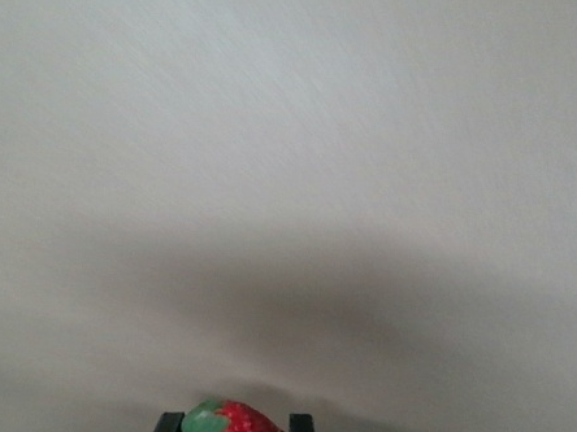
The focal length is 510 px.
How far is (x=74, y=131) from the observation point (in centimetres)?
17.7

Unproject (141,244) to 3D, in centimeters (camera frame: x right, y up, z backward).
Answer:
(-5.3, -1.0, -18.0)

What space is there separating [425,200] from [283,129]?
5.5 centimetres

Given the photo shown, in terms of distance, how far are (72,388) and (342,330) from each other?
10.5 centimetres

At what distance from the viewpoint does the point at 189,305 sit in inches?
7.14

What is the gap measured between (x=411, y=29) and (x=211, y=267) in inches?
4.19

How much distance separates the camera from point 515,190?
0.584 feet

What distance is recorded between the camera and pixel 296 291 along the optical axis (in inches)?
7.12

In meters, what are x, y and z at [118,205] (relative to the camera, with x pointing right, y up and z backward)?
(-0.061, 0.004, -0.179)

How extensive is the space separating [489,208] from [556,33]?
0.061 metres

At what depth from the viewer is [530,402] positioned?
0.602 feet

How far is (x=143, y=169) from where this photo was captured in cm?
17.8

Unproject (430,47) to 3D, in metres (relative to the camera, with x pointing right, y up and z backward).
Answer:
(0.047, 0.056, -0.175)

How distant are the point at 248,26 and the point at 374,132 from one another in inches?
2.20

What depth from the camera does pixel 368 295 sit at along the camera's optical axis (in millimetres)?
181

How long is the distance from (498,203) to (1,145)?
0.580ft

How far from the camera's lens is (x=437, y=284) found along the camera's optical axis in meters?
0.181

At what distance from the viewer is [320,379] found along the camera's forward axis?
0.601 feet
